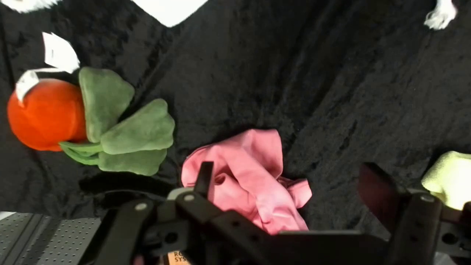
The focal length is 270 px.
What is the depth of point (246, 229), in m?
0.09
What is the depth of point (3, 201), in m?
0.38
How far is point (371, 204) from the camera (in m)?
0.15
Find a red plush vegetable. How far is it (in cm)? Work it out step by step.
Position in the image: (48, 114)
Edge pixels: (43, 79), (49, 150)
Apparent size = √((49 − 43)² + (150 − 79)²) = 71 px
Real size ≈ 7.0 cm
Distance = focal length × real size ÷ apparent size = 270 × 7.0 ÷ 71 = 26.6 cm
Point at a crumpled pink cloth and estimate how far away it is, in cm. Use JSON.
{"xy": [254, 173], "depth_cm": 31.6}
